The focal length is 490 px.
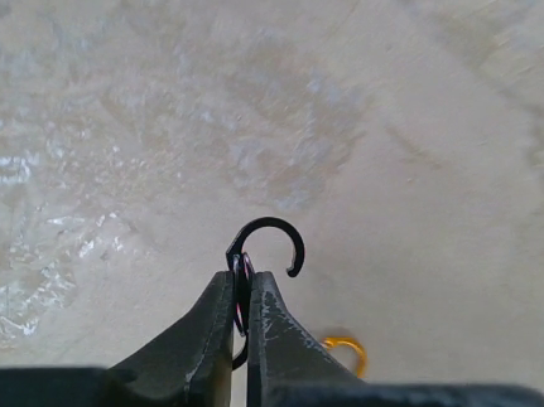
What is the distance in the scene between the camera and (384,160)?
247mm

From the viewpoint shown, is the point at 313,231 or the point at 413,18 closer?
the point at 313,231

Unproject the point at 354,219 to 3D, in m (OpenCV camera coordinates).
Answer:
(0.040, 0.008, 0.241)

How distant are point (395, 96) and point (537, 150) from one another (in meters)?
0.080

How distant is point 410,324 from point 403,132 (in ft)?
0.313

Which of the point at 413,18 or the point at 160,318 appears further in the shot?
the point at 413,18

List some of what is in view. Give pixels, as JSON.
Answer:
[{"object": "thin black keyring", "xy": [297, 241]}]

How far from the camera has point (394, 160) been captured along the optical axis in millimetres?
248

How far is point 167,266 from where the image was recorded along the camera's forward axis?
0.229m

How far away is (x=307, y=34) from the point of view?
0.253 m

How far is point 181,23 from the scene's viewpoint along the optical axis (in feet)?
0.813

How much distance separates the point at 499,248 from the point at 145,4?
8.55 inches

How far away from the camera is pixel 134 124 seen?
0.780 ft

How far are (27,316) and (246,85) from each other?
5.91 inches

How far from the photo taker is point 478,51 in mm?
261

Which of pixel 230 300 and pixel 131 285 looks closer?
pixel 230 300

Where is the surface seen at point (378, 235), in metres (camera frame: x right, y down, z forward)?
(0.052, 0.015, 0.241)

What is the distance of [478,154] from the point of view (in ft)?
0.828
